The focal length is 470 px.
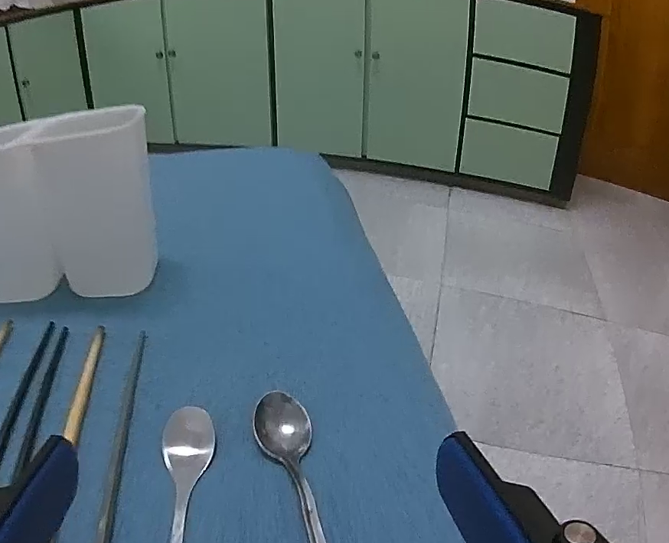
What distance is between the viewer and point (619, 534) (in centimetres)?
65.5

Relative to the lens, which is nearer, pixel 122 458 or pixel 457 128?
pixel 122 458

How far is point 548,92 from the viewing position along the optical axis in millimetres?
1483

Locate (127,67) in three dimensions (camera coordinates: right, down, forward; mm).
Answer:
(-878, -929, 1811)

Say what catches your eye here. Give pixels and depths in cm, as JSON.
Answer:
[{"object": "white holder", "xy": [47, 214], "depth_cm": 26.5}]

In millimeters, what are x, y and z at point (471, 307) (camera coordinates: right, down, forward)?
(353, 88, 1176)

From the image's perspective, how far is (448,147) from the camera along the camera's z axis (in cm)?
170.7

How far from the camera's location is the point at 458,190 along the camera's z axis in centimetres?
176.9

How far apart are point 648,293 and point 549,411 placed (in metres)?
0.733

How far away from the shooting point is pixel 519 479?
0.765m

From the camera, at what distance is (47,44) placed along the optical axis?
158.4 centimetres

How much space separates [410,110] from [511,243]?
0.609 meters

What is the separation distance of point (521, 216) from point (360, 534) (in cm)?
162.8

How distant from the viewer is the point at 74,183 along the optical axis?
253mm

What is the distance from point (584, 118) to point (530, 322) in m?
0.874

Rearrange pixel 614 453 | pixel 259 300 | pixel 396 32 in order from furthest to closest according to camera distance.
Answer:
pixel 396 32 → pixel 614 453 → pixel 259 300

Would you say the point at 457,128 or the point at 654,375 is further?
the point at 457,128

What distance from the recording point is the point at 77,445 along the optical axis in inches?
7.98
